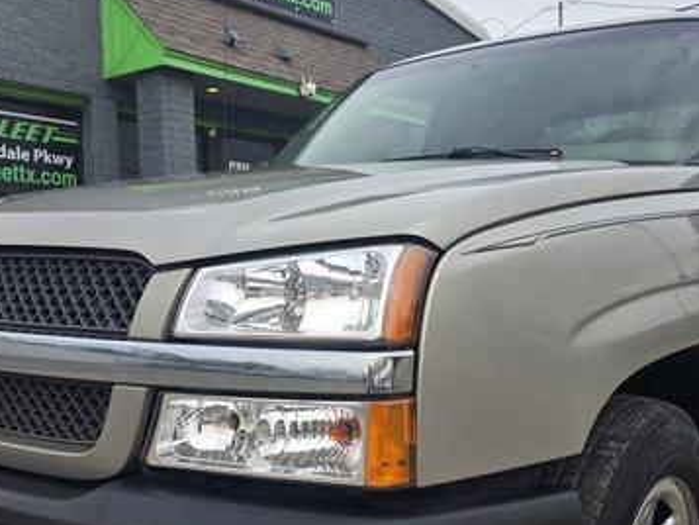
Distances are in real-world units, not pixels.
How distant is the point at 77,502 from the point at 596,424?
961 millimetres

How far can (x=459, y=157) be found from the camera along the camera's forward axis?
252 centimetres

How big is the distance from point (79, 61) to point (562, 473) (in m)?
8.24

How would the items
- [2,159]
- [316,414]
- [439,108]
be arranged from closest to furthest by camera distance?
[316,414] → [439,108] → [2,159]

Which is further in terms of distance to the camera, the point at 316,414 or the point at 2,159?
the point at 2,159

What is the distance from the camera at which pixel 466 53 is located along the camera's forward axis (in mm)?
3235

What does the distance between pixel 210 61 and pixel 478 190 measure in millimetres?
7490

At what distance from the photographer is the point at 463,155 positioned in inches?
99.6

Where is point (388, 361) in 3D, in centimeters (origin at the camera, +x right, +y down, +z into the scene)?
(6, 15, 132)

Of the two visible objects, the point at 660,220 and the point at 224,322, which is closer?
the point at 224,322

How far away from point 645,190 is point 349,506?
1.05 m

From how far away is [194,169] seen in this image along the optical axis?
9.29m

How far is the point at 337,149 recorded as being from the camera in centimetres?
309

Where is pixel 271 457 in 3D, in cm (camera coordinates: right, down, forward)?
(-12, 30, 135)

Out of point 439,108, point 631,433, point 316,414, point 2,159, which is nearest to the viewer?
point 316,414

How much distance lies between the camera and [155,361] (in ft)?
4.72

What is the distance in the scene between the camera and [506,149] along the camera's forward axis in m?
2.58

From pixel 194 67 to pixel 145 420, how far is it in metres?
7.47

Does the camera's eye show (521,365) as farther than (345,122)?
No

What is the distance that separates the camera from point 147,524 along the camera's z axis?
1.33 metres

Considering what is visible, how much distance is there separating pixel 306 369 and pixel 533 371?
15.5 inches

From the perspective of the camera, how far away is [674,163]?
2331mm

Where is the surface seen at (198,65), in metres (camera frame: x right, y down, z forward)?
(-1.41, -1.83, 8.57)
